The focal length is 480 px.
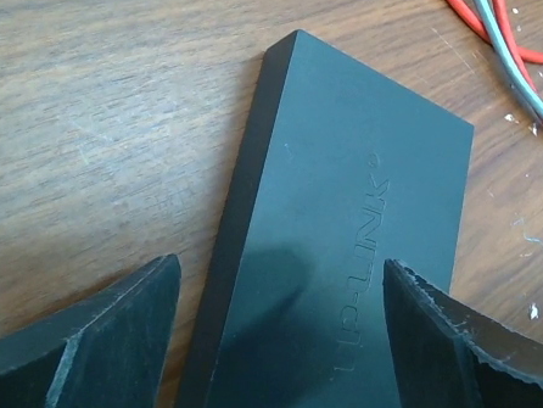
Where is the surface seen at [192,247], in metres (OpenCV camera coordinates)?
(-0.028, 0.016, 0.174)

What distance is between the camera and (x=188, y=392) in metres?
0.160

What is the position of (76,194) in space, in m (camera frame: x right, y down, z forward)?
(-0.063, -0.003, 0.157)

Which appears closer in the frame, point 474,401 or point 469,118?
point 474,401

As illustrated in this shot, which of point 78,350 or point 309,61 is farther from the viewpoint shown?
point 309,61

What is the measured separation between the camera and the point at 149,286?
0.122 meters

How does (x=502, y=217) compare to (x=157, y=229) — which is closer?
(x=157, y=229)

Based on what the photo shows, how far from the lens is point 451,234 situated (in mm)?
202

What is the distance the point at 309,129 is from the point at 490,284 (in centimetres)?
14.9

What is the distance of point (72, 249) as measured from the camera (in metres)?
0.156

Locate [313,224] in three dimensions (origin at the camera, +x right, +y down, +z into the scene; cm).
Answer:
(1.5, 0.7, 16.9)

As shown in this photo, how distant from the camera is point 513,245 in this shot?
10.26 inches

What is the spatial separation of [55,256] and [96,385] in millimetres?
72

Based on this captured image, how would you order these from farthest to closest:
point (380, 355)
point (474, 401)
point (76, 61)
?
point (380, 355), point (76, 61), point (474, 401)

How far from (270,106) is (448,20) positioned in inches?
5.35

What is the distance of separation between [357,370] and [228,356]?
0.052 meters

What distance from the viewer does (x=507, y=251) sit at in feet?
0.846

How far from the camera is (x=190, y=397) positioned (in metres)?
0.157

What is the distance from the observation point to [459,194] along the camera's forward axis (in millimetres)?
206

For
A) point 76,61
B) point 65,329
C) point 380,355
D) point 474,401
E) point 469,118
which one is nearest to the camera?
point 474,401

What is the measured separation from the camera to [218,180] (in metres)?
0.180

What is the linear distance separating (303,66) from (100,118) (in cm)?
7.2

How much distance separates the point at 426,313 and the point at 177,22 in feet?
0.446
